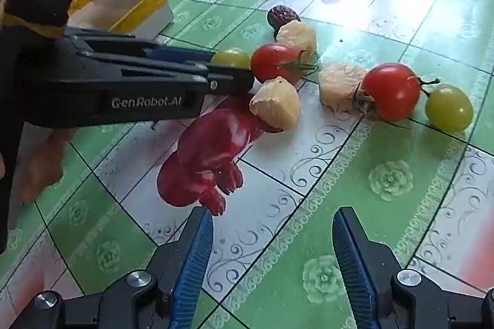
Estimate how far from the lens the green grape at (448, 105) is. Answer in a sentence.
The camera is 147 mm from the green grape at (448, 105).
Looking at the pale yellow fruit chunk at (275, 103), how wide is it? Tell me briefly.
roughly 27 mm
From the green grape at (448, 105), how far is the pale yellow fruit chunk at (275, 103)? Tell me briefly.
Roughly 92 mm in a straight line.
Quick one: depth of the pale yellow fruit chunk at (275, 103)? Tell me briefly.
Depth: 176 mm.
